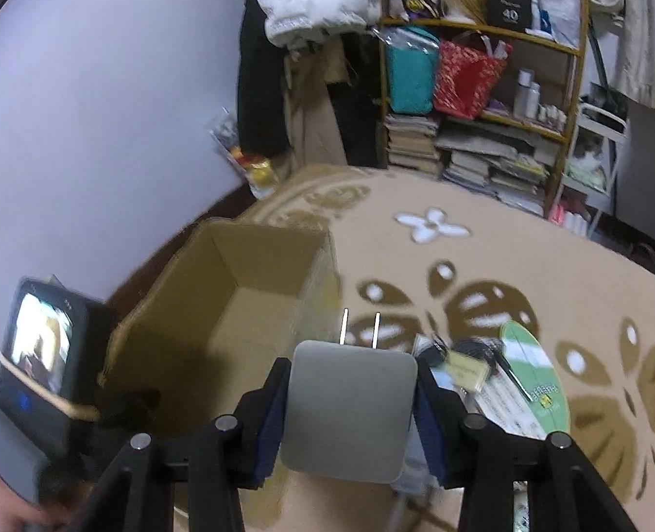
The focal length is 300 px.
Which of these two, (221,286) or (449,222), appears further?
(449,222)

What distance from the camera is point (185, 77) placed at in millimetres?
880

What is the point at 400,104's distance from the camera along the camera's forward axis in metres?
0.933

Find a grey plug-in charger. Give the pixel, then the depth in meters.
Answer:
[346, 413], 0.098 meters

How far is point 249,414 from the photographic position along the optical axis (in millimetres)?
81

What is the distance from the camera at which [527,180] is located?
0.911 m

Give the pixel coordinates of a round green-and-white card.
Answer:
[541, 379]

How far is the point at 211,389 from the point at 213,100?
3.757ft

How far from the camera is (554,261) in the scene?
344mm

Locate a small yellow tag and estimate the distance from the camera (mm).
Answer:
[468, 369], 242 mm

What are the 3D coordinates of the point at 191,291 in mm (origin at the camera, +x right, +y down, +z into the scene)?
(-141, 24, 288)

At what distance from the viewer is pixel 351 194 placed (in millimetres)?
520

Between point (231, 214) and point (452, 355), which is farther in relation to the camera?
point (231, 214)

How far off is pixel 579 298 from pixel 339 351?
37.9 centimetres

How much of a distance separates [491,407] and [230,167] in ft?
4.326

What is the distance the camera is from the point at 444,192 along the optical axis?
0.496 metres

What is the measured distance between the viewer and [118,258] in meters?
0.949

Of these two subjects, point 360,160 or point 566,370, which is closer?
point 566,370

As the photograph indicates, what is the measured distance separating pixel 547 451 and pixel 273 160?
1198 millimetres

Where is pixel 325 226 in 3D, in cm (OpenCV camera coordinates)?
(-0.4, -6.1, 45.6)

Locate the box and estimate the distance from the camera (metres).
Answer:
(234, 306), 0.356 metres
